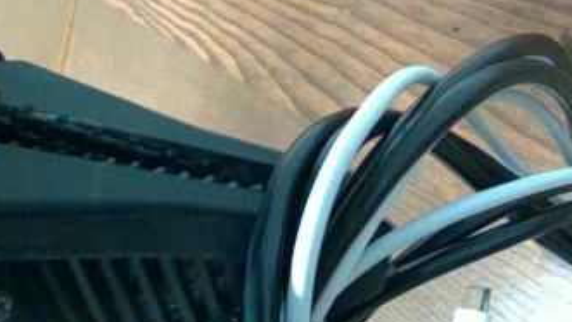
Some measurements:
1. Can you tell me which is farther away, pixel [101, 148] or pixel [101, 61]?
pixel [101, 61]
2. Answer this for the image: pixel [111, 239] closer to the camera than pixel [351, 82]?
yes
3. depth from camera for pixel [69, 295]
(in m)
0.086 metres
4. How far off is pixel [42, 300] from whoever took this picture? (in m)
0.084 metres
5. How much is the distance from pixel [101, 61] to pixel [120, 258]? (in m)
0.660 metres
